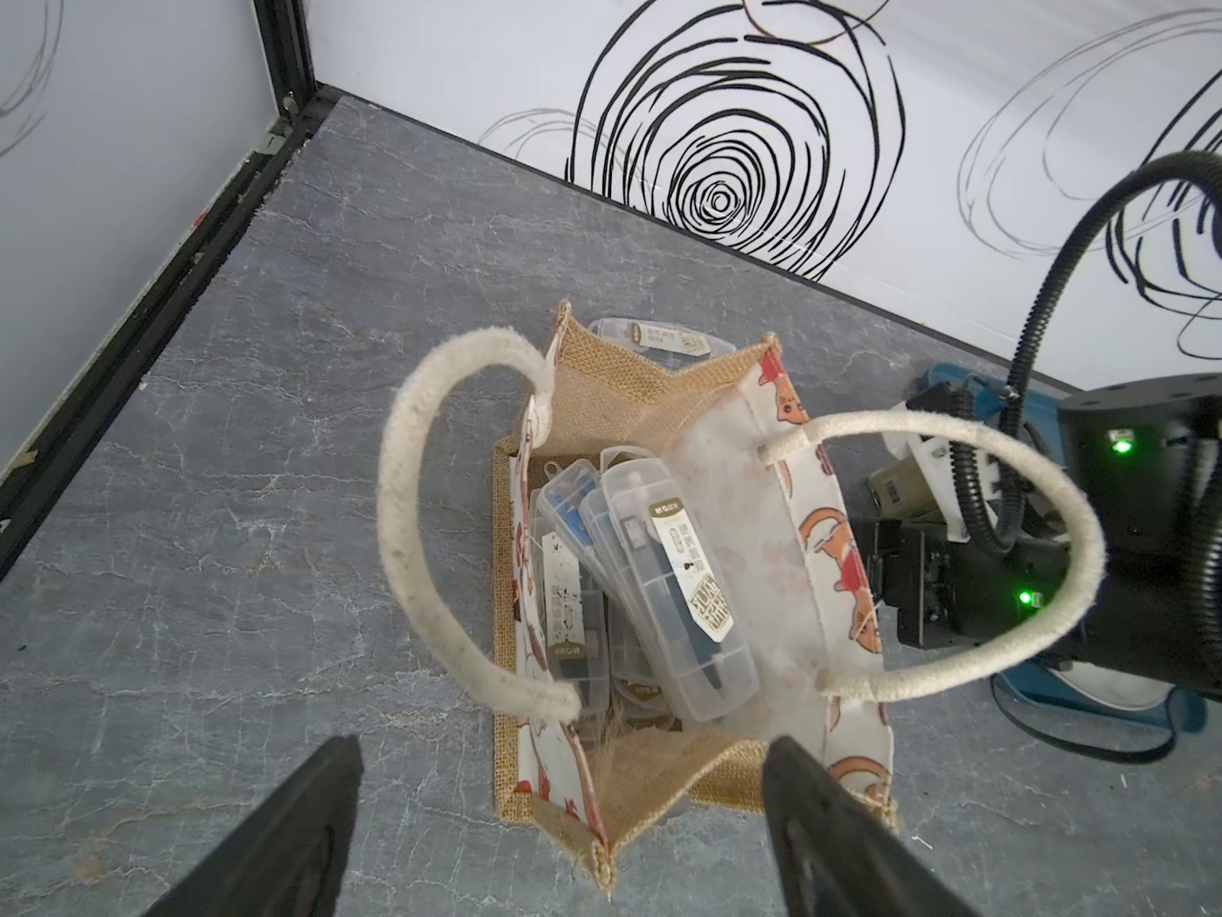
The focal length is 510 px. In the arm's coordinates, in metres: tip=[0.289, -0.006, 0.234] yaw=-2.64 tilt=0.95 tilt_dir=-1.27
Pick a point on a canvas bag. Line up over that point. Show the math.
Canvas bag: pixel (716, 415)
Where the gripper would land: (454, 740)
Error right in the image ≈ 0.129 m
Error up in the image ≈ 0.161 m
Image right, in the arm's axes = (cos(yaw), sin(yaw)) = (cos(-2.64), sin(-2.64)) = (-0.877, -0.481)
Image up, in the arm's axes = (-sin(yaw), cos(yaw)) = (0.481, -0.877)
Move = error right × image right + error up × image up = 0.129 × (-0.877, -0.481) + 0.161 × (0.481, -0.877) = (-0.036, -0.203) m
Goal = tip + move = (0.289, -0.006) + (-0.036, -0.203) = (0.253, -0.209) m
Length of the move = √((-0.036)² + (-0.203)²) = 0.206 m
Lined up already (within 0.02 m)? 0.206 ≥ 0.02, so no
